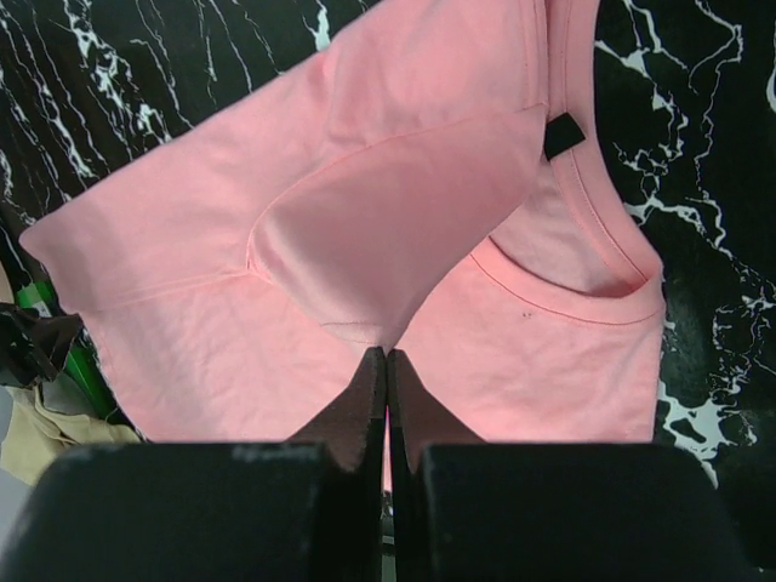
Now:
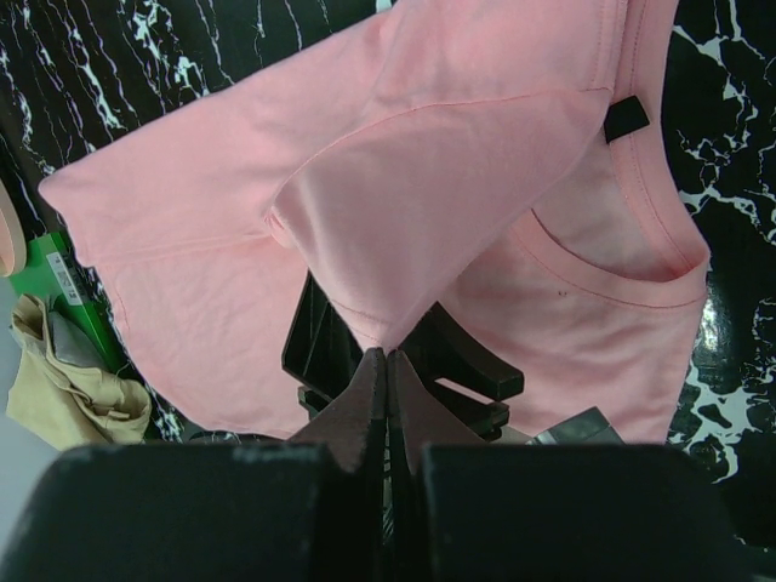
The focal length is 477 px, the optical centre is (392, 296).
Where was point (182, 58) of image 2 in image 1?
[143, 106]
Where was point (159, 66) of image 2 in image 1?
[123, 114]
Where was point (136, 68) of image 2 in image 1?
[102, 118]
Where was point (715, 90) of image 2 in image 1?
[644, 101]
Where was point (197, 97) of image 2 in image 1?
[160, 143]
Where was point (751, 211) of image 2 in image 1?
[695, 219]
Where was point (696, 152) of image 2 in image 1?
[634, 163]
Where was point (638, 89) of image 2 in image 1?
[570, 105]
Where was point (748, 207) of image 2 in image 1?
[692, 215]
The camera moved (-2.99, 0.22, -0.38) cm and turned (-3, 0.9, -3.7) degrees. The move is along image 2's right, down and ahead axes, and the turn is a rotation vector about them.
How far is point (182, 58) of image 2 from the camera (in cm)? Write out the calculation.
In image 1: (143, 106)
Lens distortion: small
Corrected for the turn = (143, 106) rotated by (3, -0.9, 3.7) degrees = (141, 58)
Disparity in x = 141 - 182 = -41 px
Pixels from centre = 141 - 392 = -251 px
Depth = (focal length × move right - pixels from centre × move ahead) / disparity = (477 × (-2.99) - (-251) × (-0.38)) / (-41) = (-1426.23 - 95.38) / (-41) = -1521.61 / (-41) = 37.1 cm
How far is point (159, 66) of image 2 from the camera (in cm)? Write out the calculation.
In image 1: (123, 114)
Lens distortion: small
Corrected for the turn = (123, 114) rotated by (3, -0.9, 3.7) degrees = (120, 65)
Disparity in x = 120 - 159 = -39 px
Pixels from centre = 120 - 392 = -272 px
Depth = (focal length × move right - pixels from centre × move ahead) / disparity = (477 × (-2.99) - (-272) × (-0.38)) / (-39) = (-1426.23 - 103.36) / (-39) = -1529.59 / (-39) = 39.2 cm
